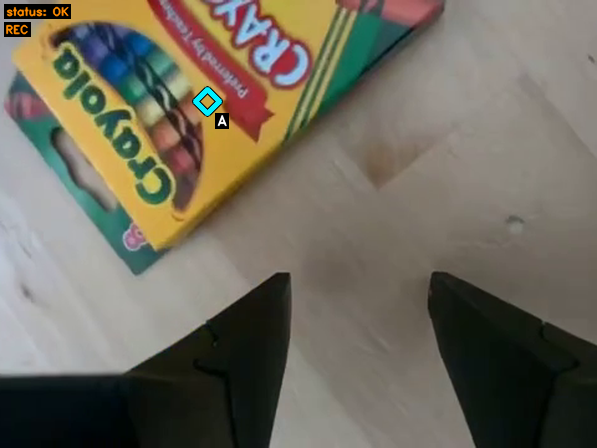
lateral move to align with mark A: 4.3 cm left
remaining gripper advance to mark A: 1.7 cm
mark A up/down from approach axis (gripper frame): 4.8 cm up
